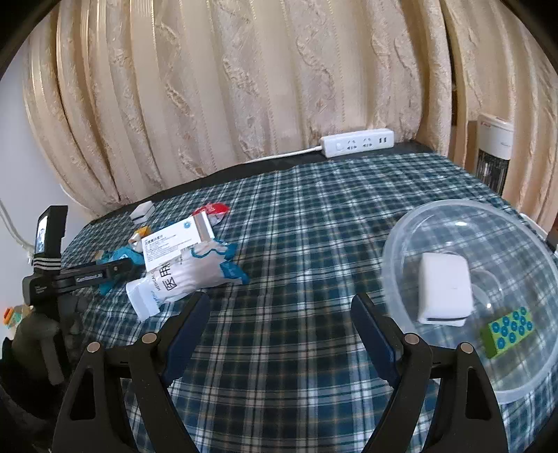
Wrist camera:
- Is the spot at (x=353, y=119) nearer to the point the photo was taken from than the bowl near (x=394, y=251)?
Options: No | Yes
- No
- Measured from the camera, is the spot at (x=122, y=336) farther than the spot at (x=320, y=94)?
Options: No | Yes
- No
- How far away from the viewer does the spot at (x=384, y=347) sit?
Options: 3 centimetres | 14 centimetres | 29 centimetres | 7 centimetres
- 7 centimetres
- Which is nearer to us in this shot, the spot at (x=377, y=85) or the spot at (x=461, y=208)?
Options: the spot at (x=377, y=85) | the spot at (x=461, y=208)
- the spot at (x=461, y=208)
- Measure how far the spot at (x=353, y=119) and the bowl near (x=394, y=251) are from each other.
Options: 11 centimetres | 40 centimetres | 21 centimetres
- 40 centimetres
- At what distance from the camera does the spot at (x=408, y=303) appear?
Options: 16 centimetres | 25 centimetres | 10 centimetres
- 16 centimetres
